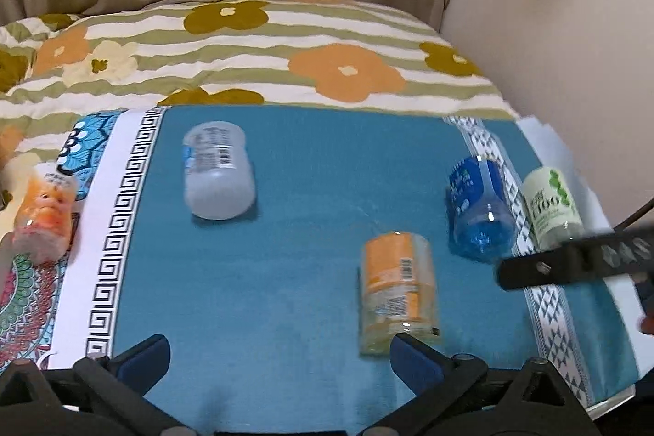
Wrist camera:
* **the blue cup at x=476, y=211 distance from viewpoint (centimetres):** 27
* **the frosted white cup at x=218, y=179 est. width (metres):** 0.06
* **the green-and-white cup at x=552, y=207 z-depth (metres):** 0.28
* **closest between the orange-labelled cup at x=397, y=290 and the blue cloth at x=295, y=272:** orange-labelled cup
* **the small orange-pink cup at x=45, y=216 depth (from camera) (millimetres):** 244
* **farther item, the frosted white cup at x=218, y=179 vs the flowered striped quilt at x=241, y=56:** flowered striped quilt
